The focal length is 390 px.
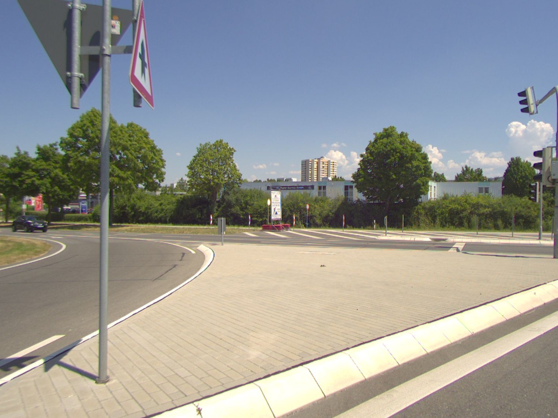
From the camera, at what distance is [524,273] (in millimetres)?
7969

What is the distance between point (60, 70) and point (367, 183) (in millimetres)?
42480

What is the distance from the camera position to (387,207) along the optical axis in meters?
45.2

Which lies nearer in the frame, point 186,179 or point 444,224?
point 444,224

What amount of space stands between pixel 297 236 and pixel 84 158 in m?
28.6

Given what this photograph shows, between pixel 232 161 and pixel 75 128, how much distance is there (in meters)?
21.5

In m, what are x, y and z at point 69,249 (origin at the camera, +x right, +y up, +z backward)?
(-9.21, -1.70, -17.28)

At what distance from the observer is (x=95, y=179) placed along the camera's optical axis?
45.6 m

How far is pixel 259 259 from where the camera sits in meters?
11.2

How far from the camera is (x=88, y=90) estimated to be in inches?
120

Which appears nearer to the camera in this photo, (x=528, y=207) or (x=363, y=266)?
(x=363, y=266)

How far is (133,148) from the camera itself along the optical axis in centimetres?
4569

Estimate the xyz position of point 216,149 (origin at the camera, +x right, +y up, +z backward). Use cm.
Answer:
(-898, 823, -5588)

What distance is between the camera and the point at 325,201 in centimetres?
5016

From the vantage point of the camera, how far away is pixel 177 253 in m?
15.1

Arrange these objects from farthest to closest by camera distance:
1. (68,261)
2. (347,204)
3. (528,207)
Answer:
(347,204)
(528,207)
(68,261)

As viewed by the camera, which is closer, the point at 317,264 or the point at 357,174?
the point at 317,264

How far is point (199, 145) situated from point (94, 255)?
147ft

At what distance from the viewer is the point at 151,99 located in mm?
3376

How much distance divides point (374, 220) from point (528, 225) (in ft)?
50.6

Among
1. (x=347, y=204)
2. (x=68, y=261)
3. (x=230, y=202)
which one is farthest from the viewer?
(x=230, y=202)

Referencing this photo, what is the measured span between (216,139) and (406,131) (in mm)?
27485

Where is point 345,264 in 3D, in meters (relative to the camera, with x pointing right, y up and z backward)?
(1.72, -1.37, -9.97)
